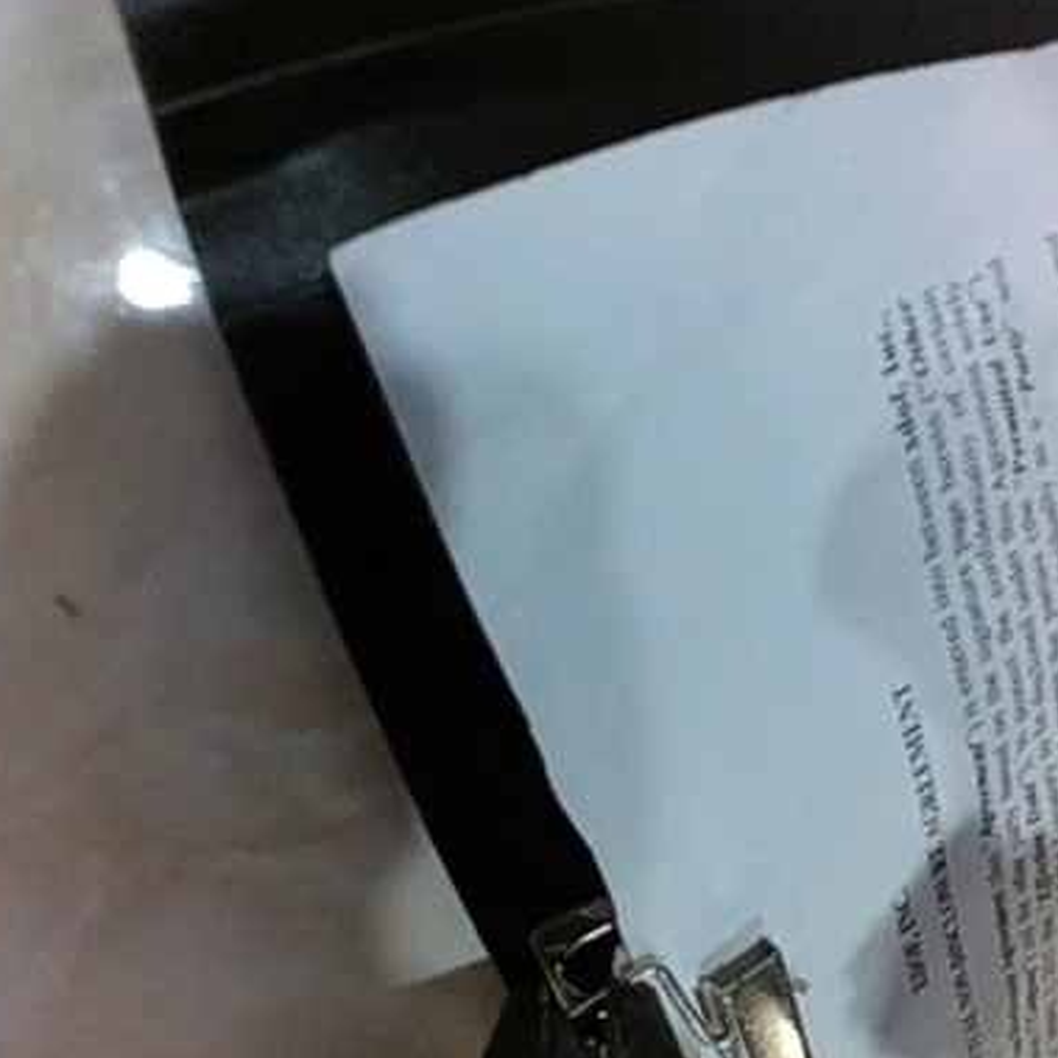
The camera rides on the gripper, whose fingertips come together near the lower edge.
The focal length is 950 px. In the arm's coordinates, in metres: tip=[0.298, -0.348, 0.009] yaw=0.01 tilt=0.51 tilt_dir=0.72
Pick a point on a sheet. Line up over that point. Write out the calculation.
Sheet: pixel (944, 464)
Going straight down, the gripper lands at: (584, 1027)
Gap right in the picture ≈ 0.047 m
Gap up in the picture ≈ 0.060 m
Picture right, in the arm's axes = (cos(yaw), sin(yaw)) = (cos(0.01), sin(0.01)) = (1.000, 0.010)
Picture up, in the arm's axes = (-sin(yaw), cos(yaw)) = (-0.010, 1.000)
Move = gap right * picture right + gap up * picture up = 0.047 * (1.000, 0.010) + 0.060 * (-0.010, 1.000) = (0.046, 0.060) m
New position = tip + move = (0.298, -0.348) + (0.046, 0.060) = (0.344, -0.288) m
Distance to move = sqrt(0.046^2 + 0.060^2) = 0.076 m
Already lined up (within 0.02 m)? 0.076 >= 0.02, so no
